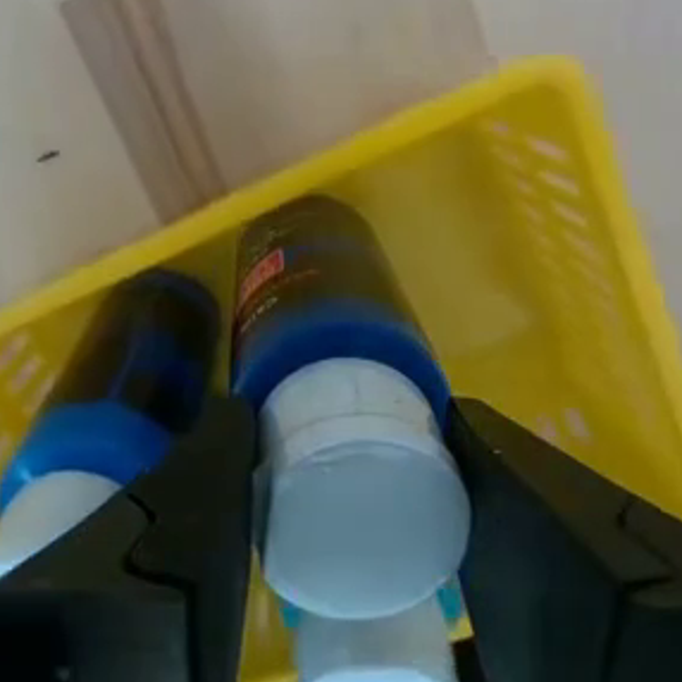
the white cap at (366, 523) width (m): 0.022
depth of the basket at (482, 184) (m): 0.187
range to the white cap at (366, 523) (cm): 9.0
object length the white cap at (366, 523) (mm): 31
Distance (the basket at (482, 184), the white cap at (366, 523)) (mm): 117
